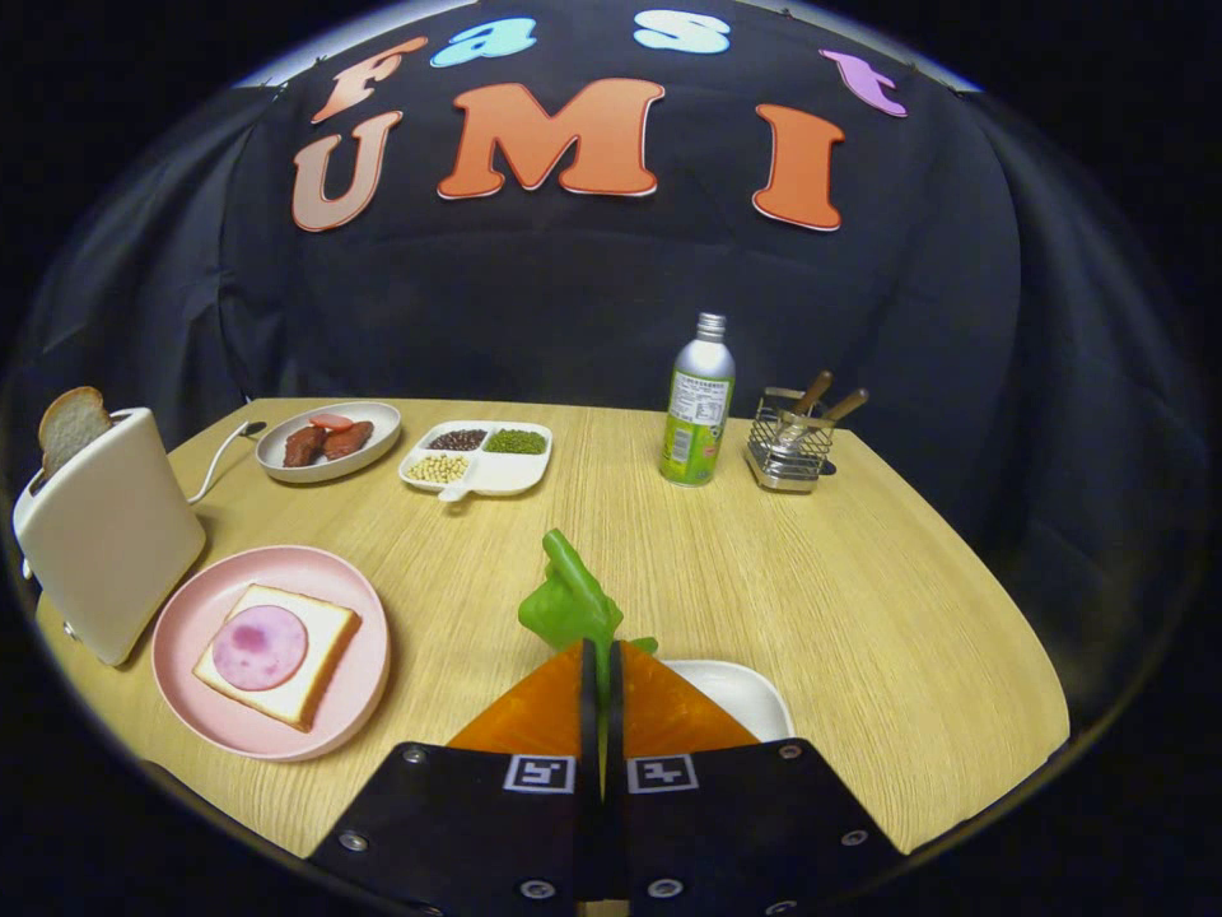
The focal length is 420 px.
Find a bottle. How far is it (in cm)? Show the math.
Position in the image: (698, 401)
Endpoints: (670, 396), (730, 404)
Span in pixels = √((730 − 670)² + (404 − 396)²) = 61 px
True span ≈ 6.5 cm
Distance from the camera = focal length × true span / span in pixels = 420 × 6.5 / 61 = 44.8 cm
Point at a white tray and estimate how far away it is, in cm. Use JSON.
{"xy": [746, 694], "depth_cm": 20.8}
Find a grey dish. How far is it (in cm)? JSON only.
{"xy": [327, 441], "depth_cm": 47.1}
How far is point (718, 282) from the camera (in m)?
0.604
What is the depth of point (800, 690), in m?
0.219
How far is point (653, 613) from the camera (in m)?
0.295
